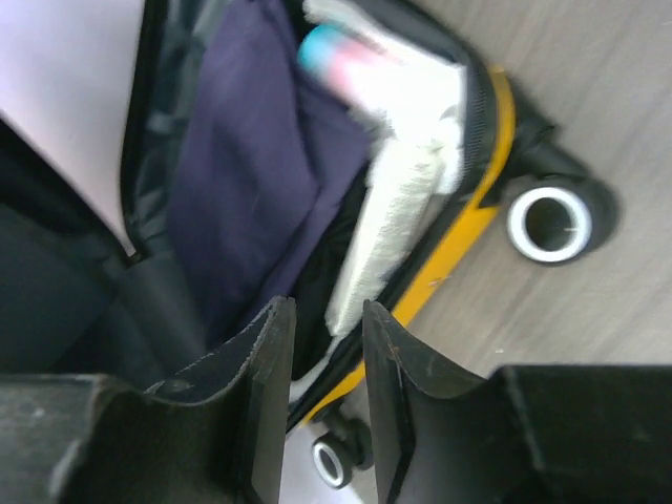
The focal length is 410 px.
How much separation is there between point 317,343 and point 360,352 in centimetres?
8.6

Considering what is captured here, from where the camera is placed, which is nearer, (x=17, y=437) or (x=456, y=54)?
(x=17, y=437)

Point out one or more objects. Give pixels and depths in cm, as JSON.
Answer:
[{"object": "navy cloth", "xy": [240, 190], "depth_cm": 38.2}, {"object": "blurred bottle", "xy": [336, 51], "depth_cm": 31.1}, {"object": "white towel", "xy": [399, 210], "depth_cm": 28.4}, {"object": "wheel", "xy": [547, 223], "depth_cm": 25.0}]

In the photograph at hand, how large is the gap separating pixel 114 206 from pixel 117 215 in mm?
33

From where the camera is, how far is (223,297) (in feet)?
1.409

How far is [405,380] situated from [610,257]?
0.252 m

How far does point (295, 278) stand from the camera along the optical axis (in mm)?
352

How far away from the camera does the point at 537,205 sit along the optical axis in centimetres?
25.0

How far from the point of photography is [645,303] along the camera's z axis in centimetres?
25.5

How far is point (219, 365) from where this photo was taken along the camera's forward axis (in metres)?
0.083

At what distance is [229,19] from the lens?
0.387 m

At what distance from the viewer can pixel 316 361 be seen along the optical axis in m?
0.377

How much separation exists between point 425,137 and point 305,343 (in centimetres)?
20.7

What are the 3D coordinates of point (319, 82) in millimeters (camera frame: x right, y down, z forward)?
(-14, -137, 327)

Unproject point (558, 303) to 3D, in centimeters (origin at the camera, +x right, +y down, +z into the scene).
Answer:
(15.8, 3.5, 29.2)

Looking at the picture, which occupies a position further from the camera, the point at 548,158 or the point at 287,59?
the point at 287,59

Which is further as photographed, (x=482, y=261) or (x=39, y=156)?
(x=39, y=156)

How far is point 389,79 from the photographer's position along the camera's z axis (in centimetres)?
28.7
